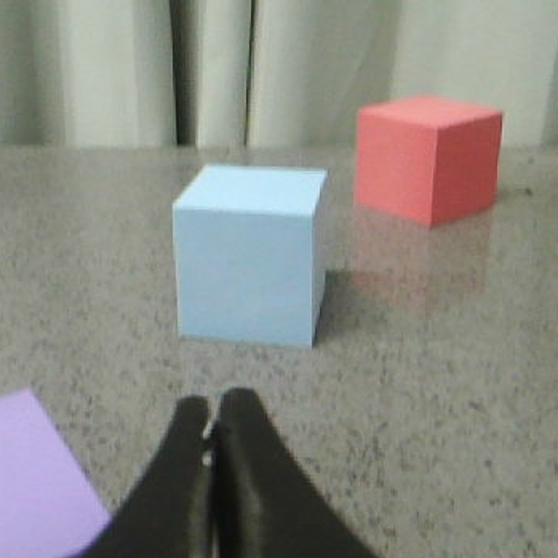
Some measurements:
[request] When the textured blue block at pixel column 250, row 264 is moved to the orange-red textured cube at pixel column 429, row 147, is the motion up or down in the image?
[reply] Up
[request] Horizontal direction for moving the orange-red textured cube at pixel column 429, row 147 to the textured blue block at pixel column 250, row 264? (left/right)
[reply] Left
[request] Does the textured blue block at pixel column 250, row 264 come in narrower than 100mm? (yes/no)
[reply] Yes
